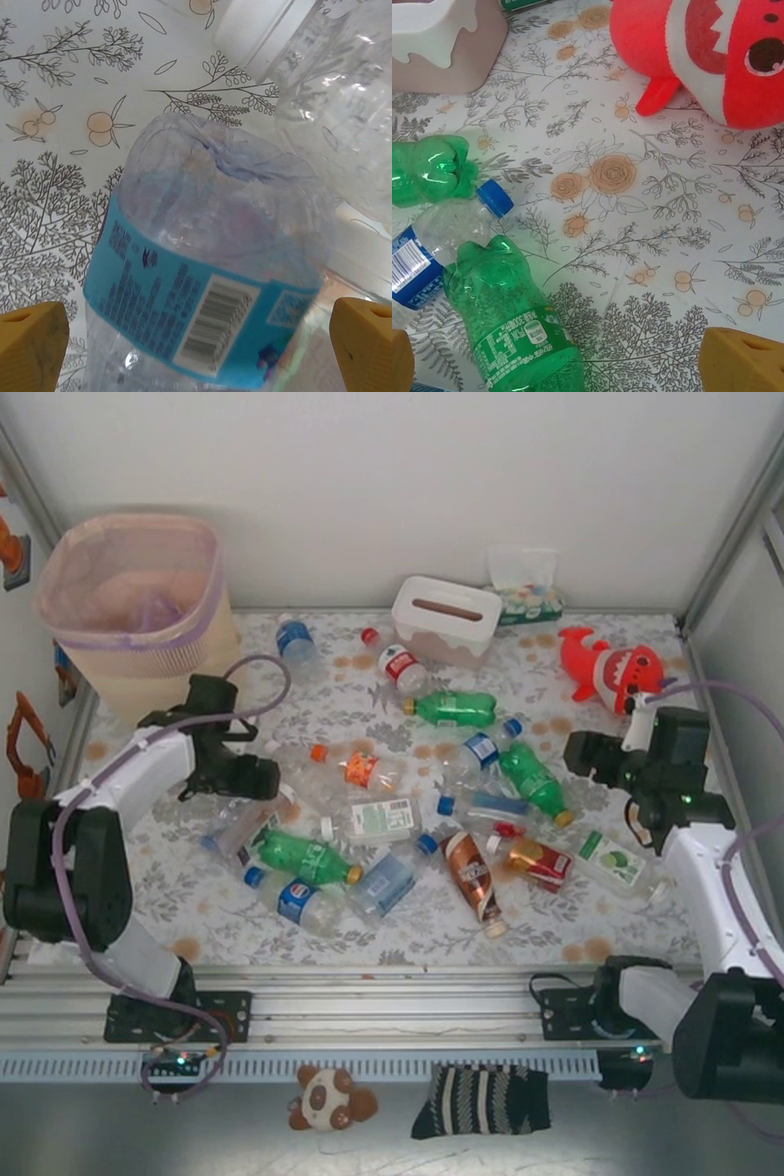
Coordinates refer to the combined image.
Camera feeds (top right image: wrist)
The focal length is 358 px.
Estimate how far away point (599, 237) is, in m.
0.285
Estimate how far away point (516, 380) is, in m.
0.201
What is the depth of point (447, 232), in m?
0.265
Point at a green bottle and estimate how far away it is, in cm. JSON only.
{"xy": [516, 340], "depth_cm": 20.8}
